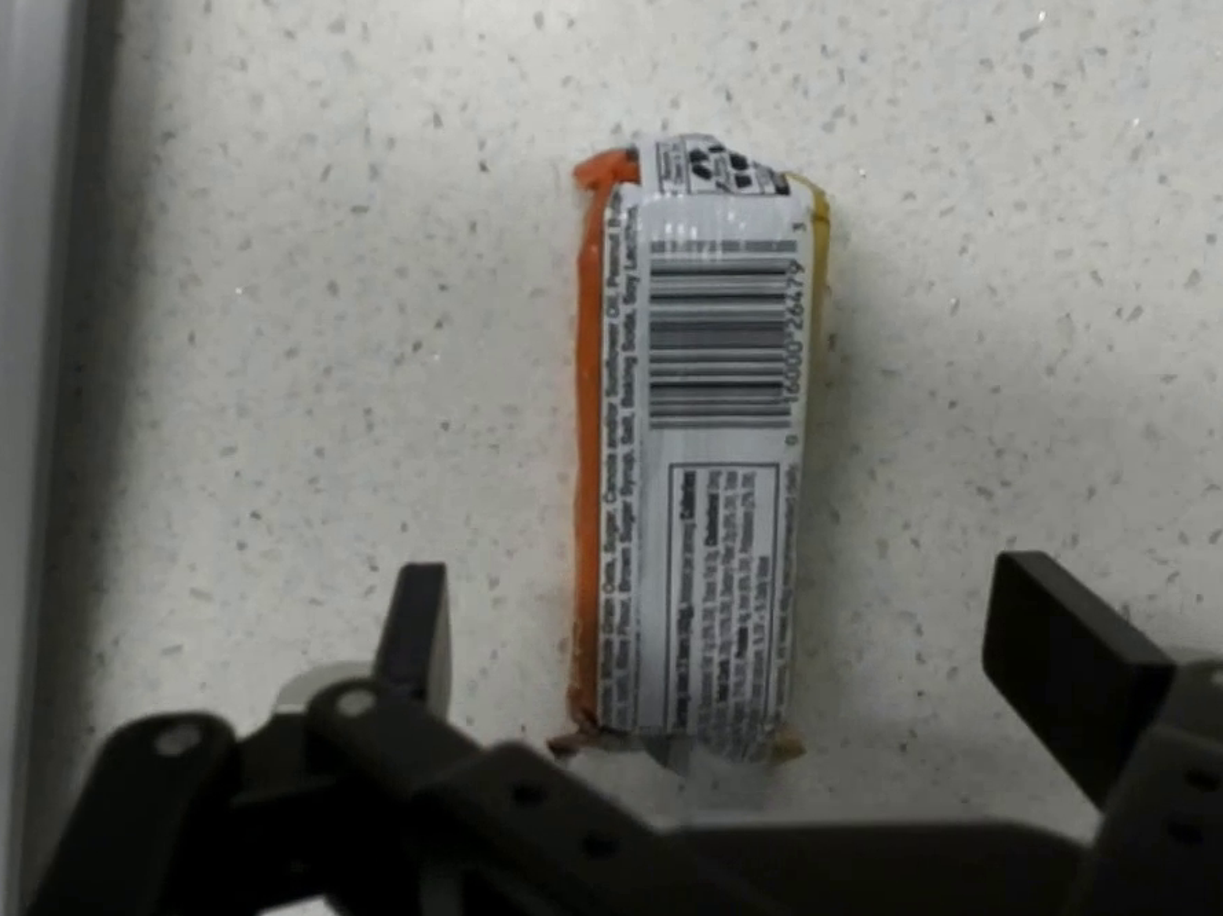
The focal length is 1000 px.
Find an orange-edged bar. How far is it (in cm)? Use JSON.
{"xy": [702, 455], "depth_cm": 17.4}
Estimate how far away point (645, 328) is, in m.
0.170
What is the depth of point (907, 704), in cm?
21.4
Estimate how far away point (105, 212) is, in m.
0.189
